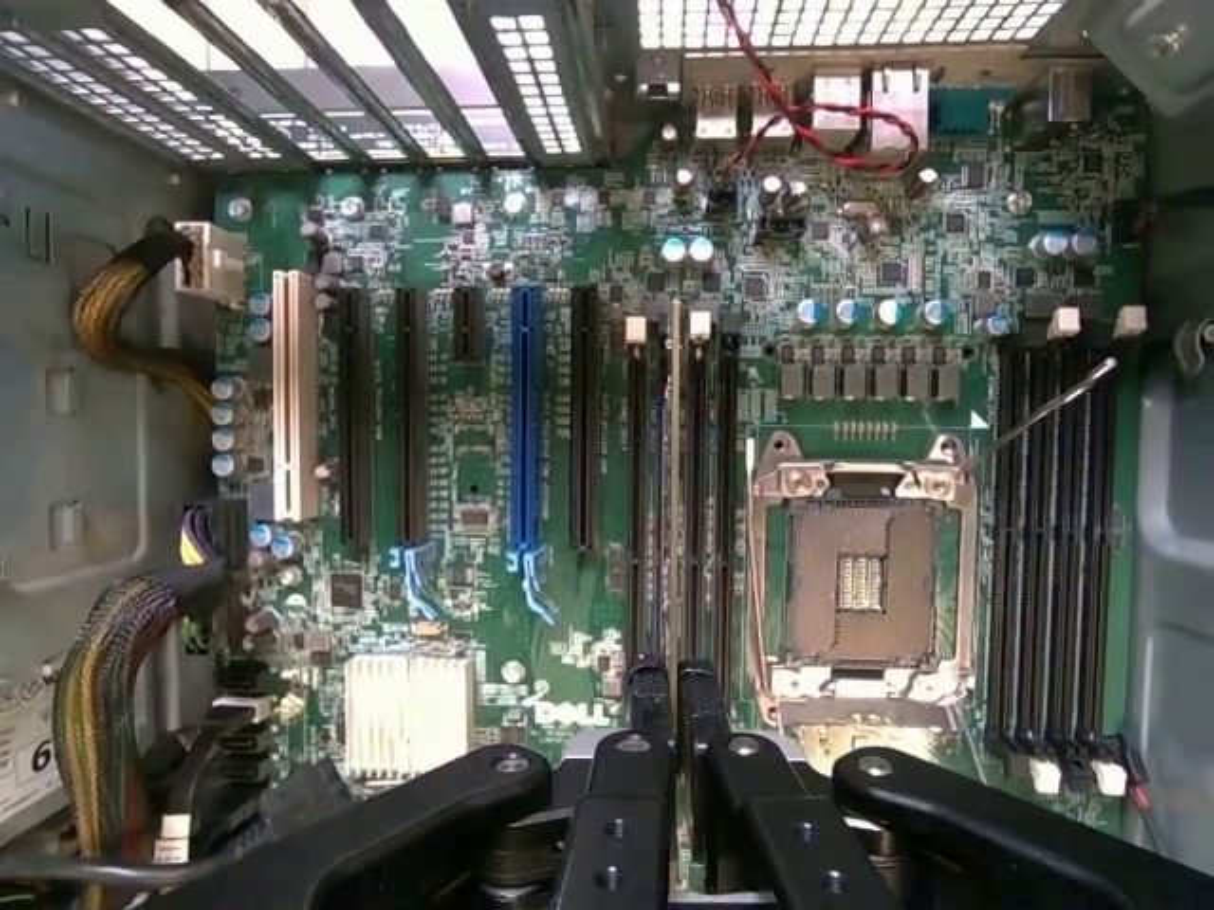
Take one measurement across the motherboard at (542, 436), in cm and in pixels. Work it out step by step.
True span ~ 31.6 cm
Endpoints: (215, 422), (1134, 463)
Span in the image = sqrt((1134 - 215)**2 + (463 - 422)**2) = 920 px
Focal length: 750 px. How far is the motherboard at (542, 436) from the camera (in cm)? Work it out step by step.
Depth = focal length * true span / span in the image = 750 * 31.6 / 920 = 25.8 cm
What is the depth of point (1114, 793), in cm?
23.7
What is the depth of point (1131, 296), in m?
0.246
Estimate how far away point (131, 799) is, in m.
0.202
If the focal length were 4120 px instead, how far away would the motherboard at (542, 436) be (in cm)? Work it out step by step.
Depth = focal length * true span / span in the image = 4120 * 31.6 / 920 = 141.5 cm
